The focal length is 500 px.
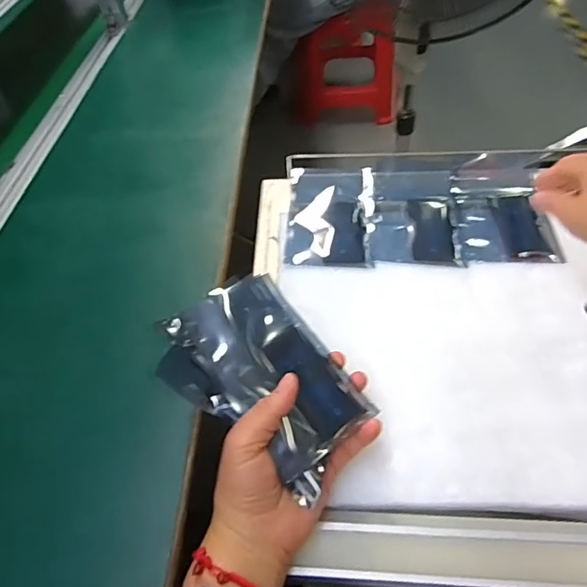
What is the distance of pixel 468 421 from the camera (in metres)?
0.424

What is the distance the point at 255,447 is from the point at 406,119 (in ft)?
3.454

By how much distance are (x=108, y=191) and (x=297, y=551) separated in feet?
1.557

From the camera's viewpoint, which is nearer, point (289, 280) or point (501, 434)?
point (501, 434)

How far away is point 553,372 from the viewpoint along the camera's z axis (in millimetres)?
455

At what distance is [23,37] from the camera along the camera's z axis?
105.4cm

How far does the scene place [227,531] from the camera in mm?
331

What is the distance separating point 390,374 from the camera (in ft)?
1.474

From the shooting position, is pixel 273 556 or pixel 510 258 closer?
pixel 273 556

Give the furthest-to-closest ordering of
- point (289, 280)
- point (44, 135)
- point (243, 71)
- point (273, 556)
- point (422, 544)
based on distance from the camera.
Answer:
point (243, 71)
point (44, 135)
point (289, 280)
point (422, 544)
point (273, 556)

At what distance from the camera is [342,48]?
168.4 centimetres

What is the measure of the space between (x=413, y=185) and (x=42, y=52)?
3.345 feet

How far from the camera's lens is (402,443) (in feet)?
1.360

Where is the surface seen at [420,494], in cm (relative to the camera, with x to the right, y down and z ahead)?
(9.1, 14.4, 39.2)

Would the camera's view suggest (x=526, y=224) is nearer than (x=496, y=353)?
No

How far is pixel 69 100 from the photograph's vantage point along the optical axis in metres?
0.771

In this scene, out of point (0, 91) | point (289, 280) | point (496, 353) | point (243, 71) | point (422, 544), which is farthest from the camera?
point (0, 91)

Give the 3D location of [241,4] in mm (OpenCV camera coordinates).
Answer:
(-118, -644, 1026)

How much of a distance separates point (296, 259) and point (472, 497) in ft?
0.849

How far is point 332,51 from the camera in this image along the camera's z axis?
1.742 meters

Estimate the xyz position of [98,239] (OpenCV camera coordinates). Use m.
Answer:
(-0.232, -0.067, 0.563)

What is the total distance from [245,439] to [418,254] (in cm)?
29.2

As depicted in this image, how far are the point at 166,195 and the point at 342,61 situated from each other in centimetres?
151.8
